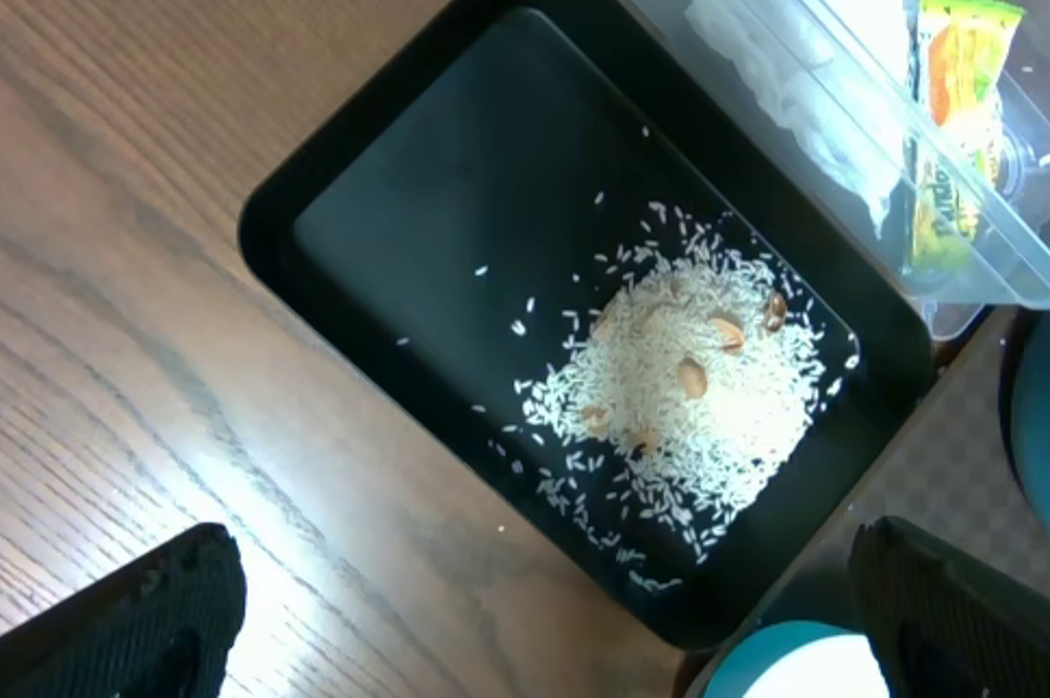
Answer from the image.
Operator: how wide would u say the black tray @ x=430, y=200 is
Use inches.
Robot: 8in
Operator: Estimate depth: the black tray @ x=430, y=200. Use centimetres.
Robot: 32cm
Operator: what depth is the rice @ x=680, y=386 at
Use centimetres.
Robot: 34cm
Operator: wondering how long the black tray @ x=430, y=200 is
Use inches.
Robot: 11in
